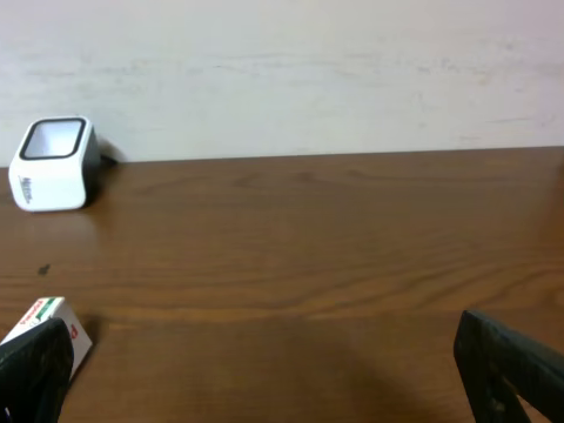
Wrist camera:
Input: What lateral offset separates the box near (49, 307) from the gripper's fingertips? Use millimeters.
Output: 145 millimeters left.
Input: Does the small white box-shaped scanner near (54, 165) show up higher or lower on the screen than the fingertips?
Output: Higher.
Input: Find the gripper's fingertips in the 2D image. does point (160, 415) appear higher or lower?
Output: Lower.
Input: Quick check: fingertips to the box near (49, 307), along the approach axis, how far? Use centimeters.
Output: Around 14.0 centimeters.
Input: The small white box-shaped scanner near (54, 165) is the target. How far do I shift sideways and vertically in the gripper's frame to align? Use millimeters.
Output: 247 millimeters left, 70 millimeters down.
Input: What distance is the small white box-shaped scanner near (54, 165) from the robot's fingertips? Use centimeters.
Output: Around 44.8 centimeters.
